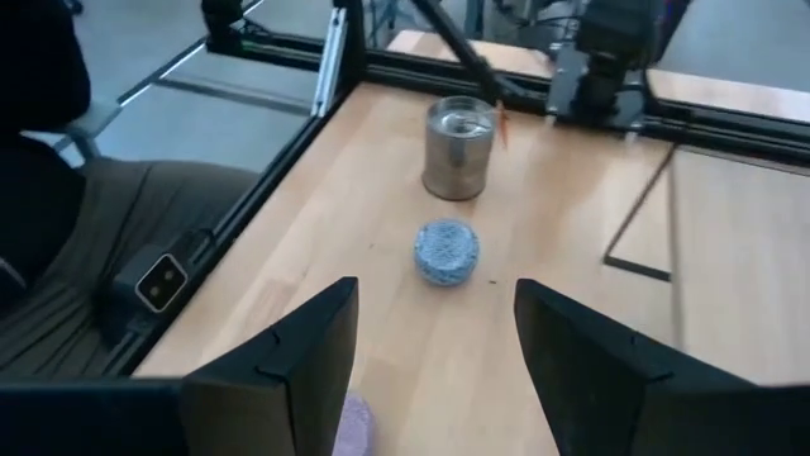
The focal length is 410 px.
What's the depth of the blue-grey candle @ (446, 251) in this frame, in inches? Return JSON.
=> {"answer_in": 15.1}
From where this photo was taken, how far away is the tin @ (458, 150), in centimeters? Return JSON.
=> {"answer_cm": 42.7}
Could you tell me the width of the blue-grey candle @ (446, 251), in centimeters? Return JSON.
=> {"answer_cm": 6.0}
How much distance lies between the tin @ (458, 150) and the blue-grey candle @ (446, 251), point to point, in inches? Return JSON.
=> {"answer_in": 4.4}
